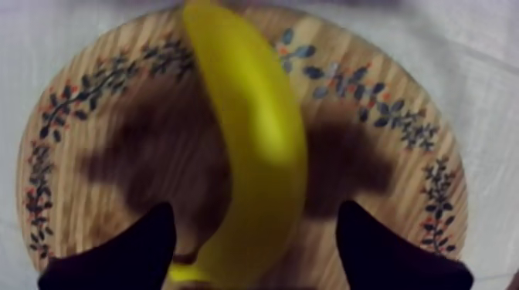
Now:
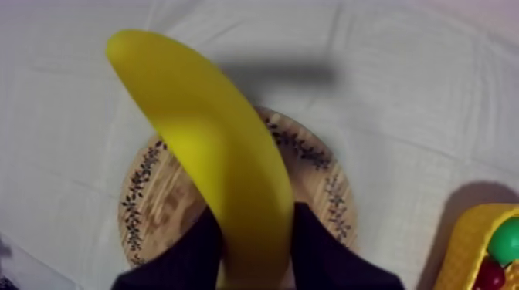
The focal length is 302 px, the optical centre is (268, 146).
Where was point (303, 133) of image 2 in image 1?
[381, 66]
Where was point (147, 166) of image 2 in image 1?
[39, 181]
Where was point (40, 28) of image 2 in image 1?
out of view
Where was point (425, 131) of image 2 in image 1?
out of view
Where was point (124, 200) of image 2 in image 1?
[29, 241]
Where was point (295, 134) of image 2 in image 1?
[361, 69]
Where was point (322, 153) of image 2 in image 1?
[421, 112]
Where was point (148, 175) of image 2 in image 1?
[46, 197]
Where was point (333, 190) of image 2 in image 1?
[436, 189]
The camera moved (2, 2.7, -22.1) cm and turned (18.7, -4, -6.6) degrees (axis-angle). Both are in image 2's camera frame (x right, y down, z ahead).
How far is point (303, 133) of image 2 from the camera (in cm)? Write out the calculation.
Same point in image 1: (381, 66)
Lens distortion: too large to triangulate
Depth by eye ~ 34.6 cm
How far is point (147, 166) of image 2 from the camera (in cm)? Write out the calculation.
Same point in image 1: (39, 181)
Lens distortion: too large to triangulate
Depth by eye ~ 36.3 cm
